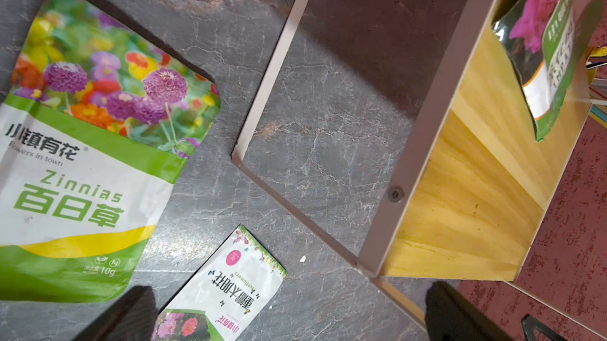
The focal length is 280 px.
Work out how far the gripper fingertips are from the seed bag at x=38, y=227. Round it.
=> 0.18 m.
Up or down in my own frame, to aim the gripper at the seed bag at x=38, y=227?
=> Down.
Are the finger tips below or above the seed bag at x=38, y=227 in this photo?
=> Below.
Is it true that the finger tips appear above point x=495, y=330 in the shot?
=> Yes.
